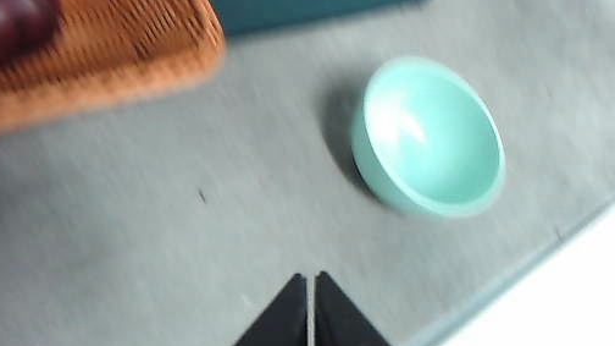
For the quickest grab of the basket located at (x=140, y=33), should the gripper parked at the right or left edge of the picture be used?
left
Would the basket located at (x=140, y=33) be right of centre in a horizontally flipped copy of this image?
yes
